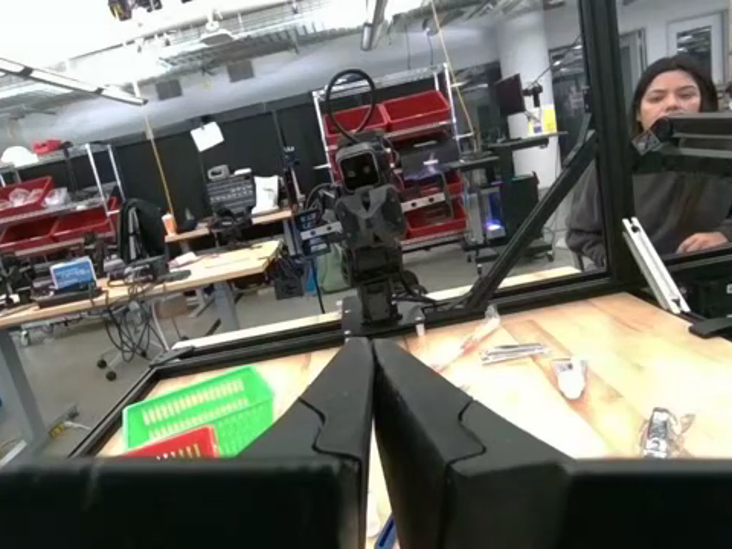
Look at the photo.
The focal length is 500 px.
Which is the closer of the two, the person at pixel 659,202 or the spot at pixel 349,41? the person at pixel 659,202
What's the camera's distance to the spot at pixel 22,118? around 439.4 cm
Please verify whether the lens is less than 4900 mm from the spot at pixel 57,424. yes
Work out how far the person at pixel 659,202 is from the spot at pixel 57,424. around 304.4 cm
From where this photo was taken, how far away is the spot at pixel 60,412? around 287.3 cm
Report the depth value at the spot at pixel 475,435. around 6.5 cm
